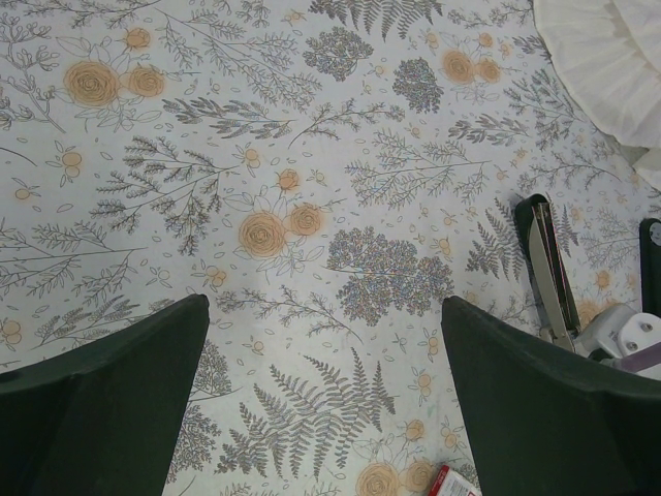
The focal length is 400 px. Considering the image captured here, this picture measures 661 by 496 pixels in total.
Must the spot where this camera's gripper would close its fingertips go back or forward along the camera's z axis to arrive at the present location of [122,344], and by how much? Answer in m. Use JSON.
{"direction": "back", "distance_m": 0.054}

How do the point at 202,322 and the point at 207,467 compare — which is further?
the point at 207,467

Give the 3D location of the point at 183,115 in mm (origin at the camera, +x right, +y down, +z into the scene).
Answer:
(-127, -117, 339)

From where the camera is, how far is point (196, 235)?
328 millimetres

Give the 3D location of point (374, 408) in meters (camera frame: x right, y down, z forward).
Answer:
(0.036, 0.136, 0.351)

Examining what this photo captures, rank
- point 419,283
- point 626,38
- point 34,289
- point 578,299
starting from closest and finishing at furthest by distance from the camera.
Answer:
point 34,289 < point 419,283 < point 578,299 < point 626,38

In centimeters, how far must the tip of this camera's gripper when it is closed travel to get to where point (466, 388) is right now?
5.7

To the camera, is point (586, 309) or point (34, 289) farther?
point (586, 309)

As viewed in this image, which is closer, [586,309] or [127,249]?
[127,249]

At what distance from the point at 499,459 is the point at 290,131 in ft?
1.058

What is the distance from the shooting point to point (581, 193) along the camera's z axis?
46.5cm

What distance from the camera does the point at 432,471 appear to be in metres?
0.358

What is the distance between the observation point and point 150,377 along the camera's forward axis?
0.102 m

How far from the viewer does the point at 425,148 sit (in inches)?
16.06

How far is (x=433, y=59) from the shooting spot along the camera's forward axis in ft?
1.406

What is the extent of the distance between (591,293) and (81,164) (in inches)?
20.41

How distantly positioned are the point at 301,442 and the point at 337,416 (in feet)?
0.119

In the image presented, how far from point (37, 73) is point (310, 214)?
240mm

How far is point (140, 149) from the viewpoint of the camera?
0.324 m

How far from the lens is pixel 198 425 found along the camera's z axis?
30.7 centimetres

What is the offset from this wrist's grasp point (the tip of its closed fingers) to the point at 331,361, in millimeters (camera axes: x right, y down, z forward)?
(2, 74, 196)

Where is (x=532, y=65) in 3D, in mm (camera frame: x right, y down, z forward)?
(237, -223, 472)

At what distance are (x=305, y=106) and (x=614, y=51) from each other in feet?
1.323

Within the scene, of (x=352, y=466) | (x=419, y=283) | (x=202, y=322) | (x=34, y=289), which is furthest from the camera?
(x=419, y=283)

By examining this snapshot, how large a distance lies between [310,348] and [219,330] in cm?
7.7

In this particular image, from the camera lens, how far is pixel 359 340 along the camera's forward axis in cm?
35.6

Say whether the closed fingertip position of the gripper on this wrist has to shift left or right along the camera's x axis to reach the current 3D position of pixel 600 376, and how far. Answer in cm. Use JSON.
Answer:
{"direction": "right", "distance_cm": 5.5}
